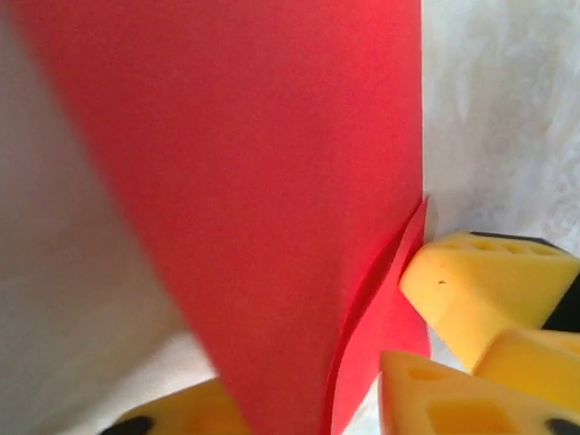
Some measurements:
How far away along the pointing direction is the red paper near 231,62 from the gripper fingertips (inches)?
Answer: 0.4
hmm, the red paper near 231,62... left of my hand or right?
Answer: left
For the red paper near 231,62, give the up-or-down offset from the gripper's boresight in the wrist image. Use inches. Count down as positive.
Answer: -2.3
